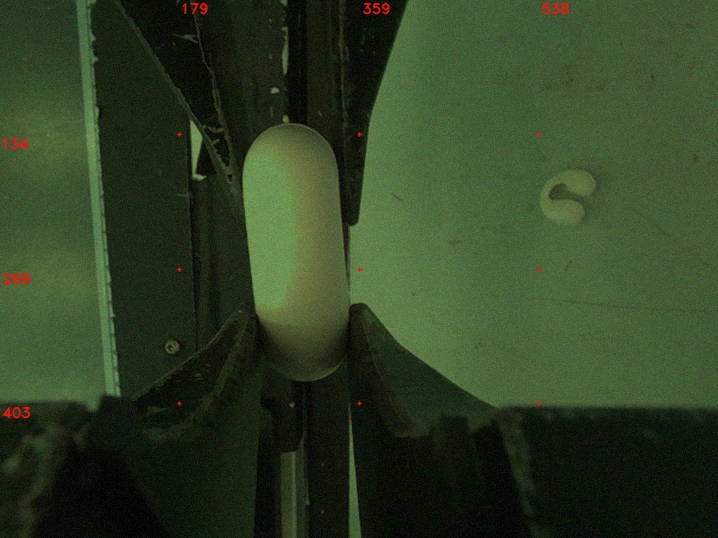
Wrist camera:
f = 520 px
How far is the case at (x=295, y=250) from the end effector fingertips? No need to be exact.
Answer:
32 mm
